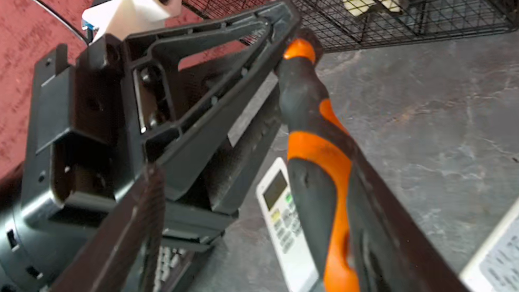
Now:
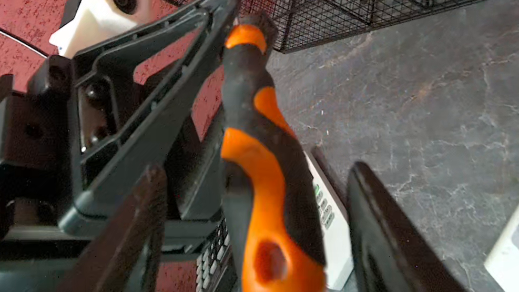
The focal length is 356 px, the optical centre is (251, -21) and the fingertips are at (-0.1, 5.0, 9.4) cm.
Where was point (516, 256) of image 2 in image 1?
[482, 284]
